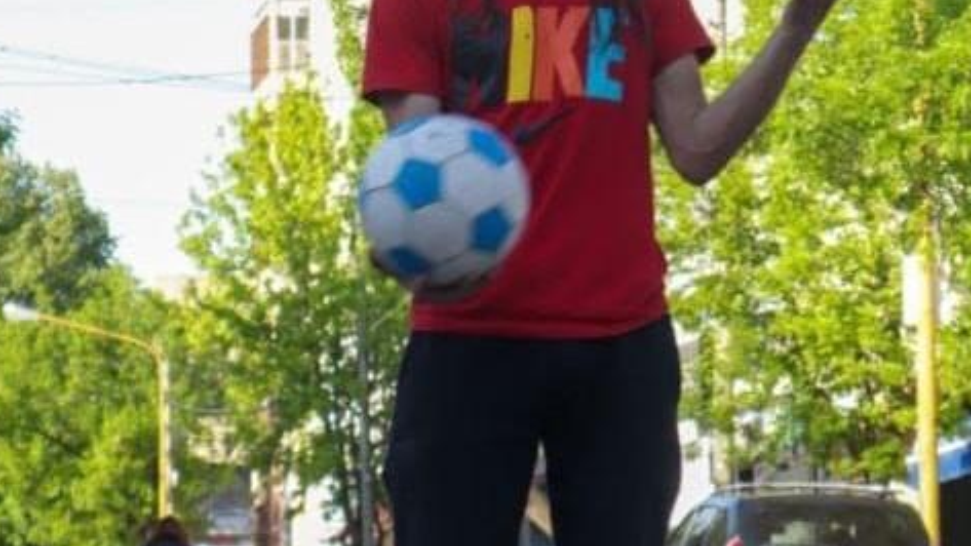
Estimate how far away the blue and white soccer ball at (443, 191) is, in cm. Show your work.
Edge pixels: (443, 113), (443, 287)
True span: about 28.0 cm
Span in pixels = 287 - 113 = 174 px
Focal length: about 4390 px
Distance from the camera = focal length * true span / span in pixels = 4390 * 28.0 / 174 = 706.4 cm
